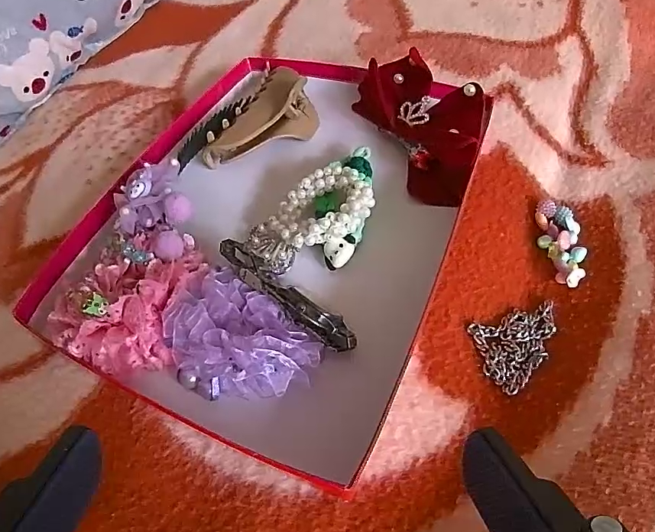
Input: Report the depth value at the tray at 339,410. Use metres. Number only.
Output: 0.204
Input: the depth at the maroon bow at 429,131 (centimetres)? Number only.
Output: 28.7
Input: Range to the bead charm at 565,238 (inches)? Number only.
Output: 10.6
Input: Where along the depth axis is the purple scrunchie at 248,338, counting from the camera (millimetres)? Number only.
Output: 201
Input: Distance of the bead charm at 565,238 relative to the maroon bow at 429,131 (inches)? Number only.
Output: 4.3
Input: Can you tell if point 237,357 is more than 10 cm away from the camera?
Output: Yes
